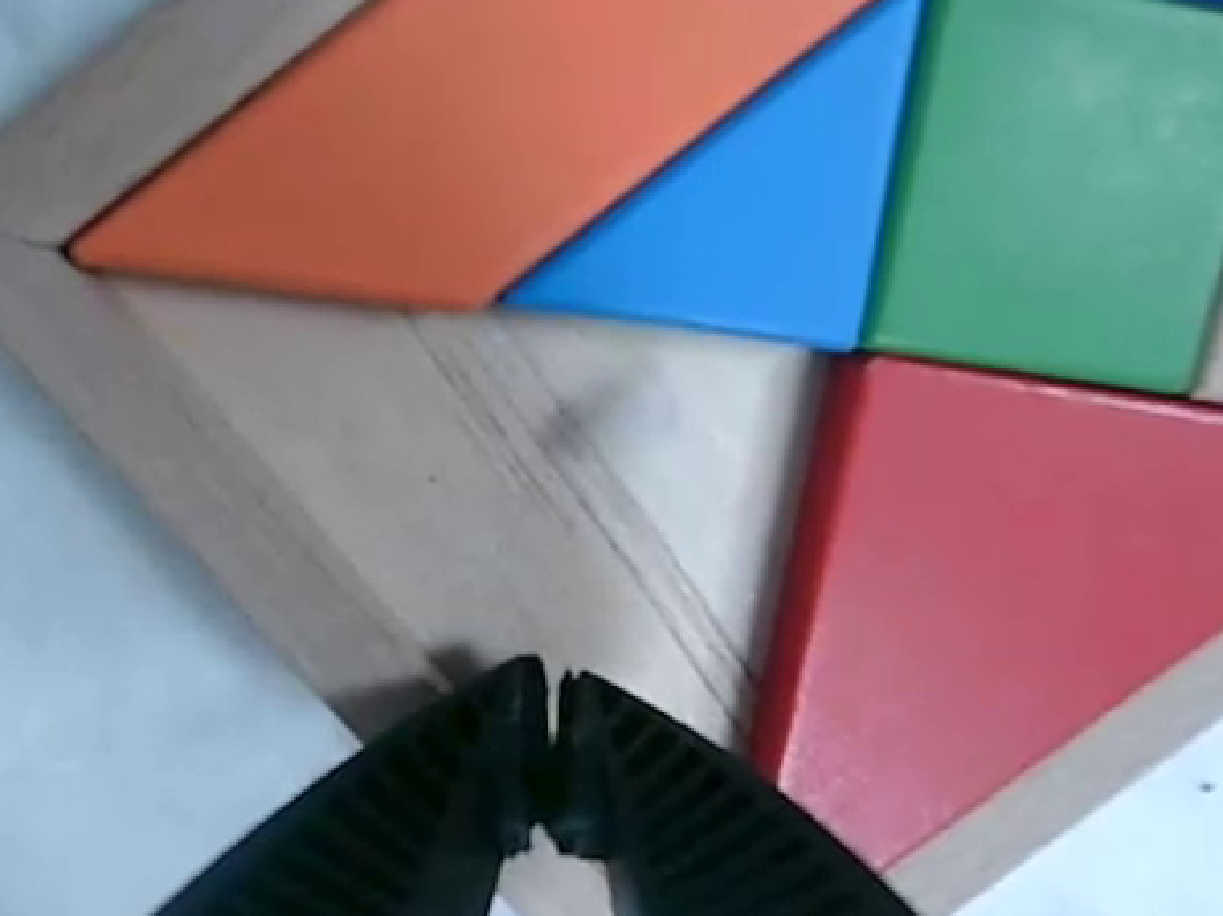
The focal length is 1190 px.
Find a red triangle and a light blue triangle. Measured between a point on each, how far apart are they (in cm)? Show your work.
Red triangle: pixel (1020, 549), depth ≈ 13.1 cm
Light blue triangle: pixel (750, 234), depth ≈ 11.7 cm
Offset in the image plane ≈ 4.4 cm
Depth offset = 13.1 − 11.7 = 1.4 cm
Straight-line distance = √(offset in the image plane² + depth offset²) = √(4.4² + 1.4²) = 4.6 cm
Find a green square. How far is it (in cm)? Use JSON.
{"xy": [1086, 120], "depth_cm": 12.0}
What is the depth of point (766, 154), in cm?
11.6
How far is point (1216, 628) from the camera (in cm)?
13.8
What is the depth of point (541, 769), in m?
0.120
